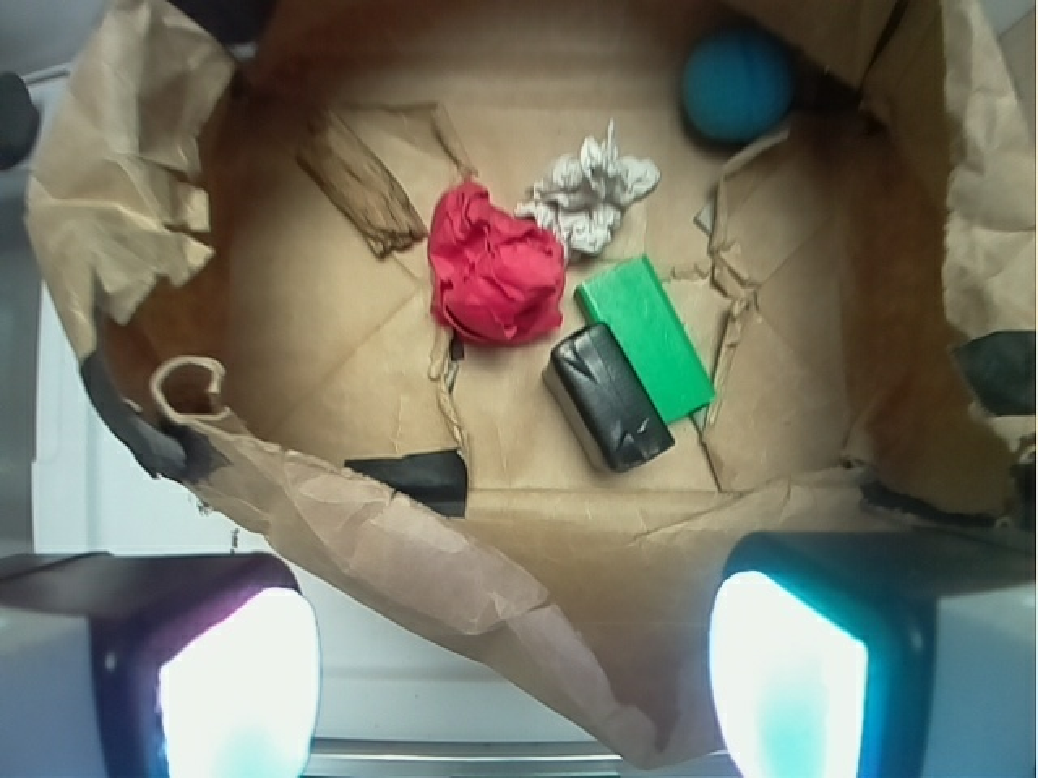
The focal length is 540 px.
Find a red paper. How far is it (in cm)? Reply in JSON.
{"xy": [498, 266], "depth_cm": 15.7}
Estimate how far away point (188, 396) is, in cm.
8.7
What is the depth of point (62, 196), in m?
0.119
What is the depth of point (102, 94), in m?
0.112
